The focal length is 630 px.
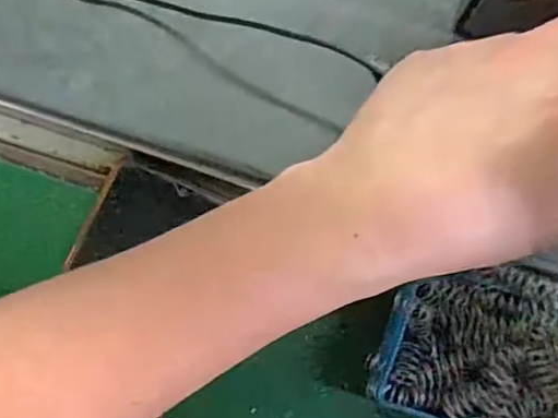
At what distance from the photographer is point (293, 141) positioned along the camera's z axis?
0.304 metres

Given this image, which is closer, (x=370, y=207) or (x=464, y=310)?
(x=370, y=207)

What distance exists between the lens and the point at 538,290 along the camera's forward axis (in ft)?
0.966

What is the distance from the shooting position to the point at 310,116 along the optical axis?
303mm

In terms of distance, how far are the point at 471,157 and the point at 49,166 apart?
0.223 meters

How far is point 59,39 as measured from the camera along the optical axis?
1.025 ft

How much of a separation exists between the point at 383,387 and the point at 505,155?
0.131 metres

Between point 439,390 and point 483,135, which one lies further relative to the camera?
point 439,390

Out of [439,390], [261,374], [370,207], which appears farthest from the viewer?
[261,374]

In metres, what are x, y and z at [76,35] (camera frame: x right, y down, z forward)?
(-0.102, -0.088, 0.312)

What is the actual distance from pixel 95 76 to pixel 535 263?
22.5 centimetres

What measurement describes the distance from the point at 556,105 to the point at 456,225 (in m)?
0.048

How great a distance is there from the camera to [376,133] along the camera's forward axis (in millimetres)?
223

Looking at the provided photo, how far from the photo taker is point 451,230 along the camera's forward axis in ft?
0.699

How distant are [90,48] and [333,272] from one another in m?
0.185

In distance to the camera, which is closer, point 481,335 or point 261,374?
point 481,335

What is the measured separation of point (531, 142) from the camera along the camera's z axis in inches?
8.28

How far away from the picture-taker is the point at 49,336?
20.7cm

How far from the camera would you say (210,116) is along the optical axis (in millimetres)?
308

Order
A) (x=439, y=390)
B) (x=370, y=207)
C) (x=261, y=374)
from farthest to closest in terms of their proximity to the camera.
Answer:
(x=261, y=374) → (x=439, y=390) → (x=370, y=207)

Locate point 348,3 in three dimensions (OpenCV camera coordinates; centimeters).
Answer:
(3.3, -10.0, 31.8)

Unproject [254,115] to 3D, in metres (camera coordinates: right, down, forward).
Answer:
(-0.012, -0.045, 0.308)

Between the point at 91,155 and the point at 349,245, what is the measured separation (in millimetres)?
181
